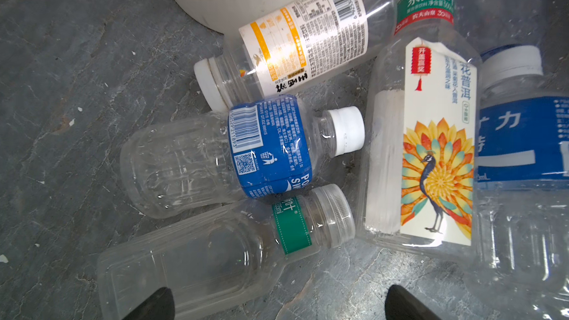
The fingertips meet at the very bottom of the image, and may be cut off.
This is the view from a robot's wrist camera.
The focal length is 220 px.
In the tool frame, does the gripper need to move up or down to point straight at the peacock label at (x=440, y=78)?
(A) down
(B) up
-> (B) up
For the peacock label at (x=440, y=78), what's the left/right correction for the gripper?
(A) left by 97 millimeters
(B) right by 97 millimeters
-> (B) right by 97 millimeters
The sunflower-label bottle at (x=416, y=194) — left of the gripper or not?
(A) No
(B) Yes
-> (A) No
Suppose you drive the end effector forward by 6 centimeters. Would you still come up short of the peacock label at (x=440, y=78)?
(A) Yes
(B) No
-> (A) Yes
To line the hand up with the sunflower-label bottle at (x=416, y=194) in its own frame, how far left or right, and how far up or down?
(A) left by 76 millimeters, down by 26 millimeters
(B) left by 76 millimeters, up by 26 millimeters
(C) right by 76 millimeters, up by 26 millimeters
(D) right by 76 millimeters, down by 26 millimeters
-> (C) right by 76 millimeters, up by 26 millimeters
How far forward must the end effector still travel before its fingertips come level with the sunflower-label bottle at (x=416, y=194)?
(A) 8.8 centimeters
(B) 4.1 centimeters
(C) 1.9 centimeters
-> (B) 4.1 centimeters
